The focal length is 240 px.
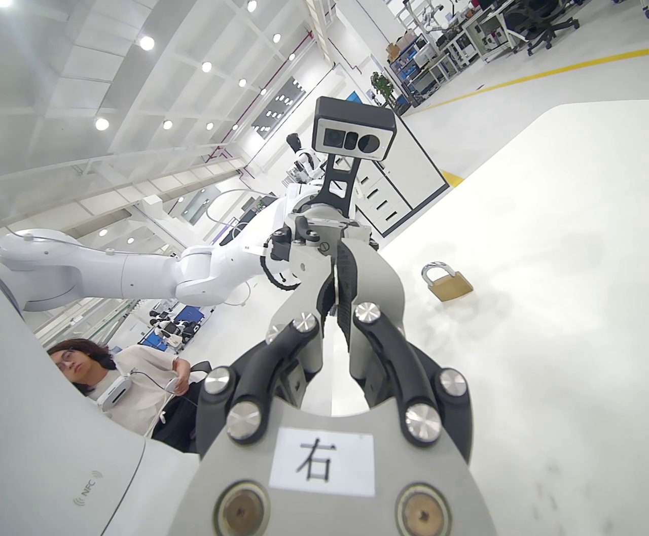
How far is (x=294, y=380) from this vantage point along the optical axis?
0.079 meters

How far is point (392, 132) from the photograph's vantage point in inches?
7.78

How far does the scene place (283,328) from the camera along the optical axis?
0.287 feet

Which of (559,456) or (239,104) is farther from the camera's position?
(239,104)

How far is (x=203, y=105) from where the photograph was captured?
4756mm

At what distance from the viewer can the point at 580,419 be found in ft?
0.493

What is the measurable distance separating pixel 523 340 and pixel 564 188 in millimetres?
216

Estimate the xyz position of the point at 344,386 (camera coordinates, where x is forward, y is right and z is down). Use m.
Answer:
(0.365, 0.027, 0.201)

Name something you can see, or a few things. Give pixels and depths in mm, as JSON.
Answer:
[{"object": "like tag", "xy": [321, 465], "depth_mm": 51}]

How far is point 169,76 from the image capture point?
3.607 m

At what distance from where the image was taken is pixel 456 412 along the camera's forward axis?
0.063 metres

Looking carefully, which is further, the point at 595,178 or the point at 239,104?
the point at 239,104

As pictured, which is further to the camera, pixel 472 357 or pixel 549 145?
pixel 549 145

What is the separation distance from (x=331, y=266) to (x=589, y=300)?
239mm

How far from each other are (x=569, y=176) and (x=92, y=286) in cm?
75.1

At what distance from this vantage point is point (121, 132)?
3703mm

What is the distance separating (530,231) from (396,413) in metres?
0.337

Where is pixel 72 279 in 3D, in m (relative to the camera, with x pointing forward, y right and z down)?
(0.388, -0.441, 0.046)
